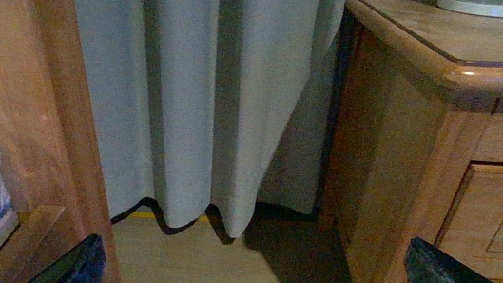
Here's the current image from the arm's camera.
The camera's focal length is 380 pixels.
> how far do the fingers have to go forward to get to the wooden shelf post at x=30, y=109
19.2 centimetres.
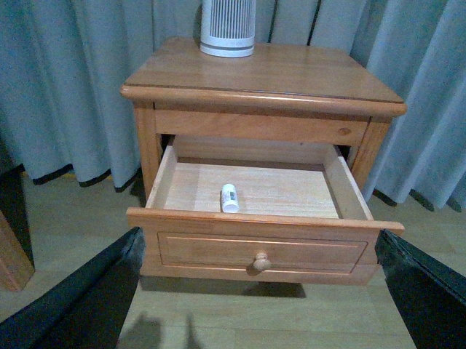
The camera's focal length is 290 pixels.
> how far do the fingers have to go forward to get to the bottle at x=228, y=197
35.7 centimetres.
